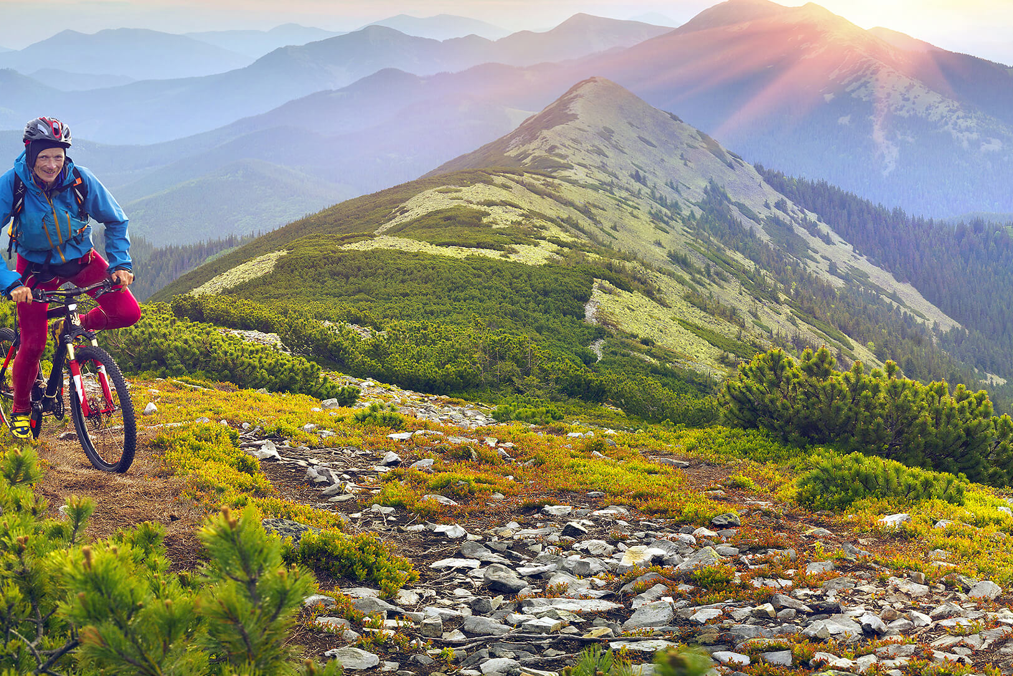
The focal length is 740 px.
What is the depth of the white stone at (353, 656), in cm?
564.8
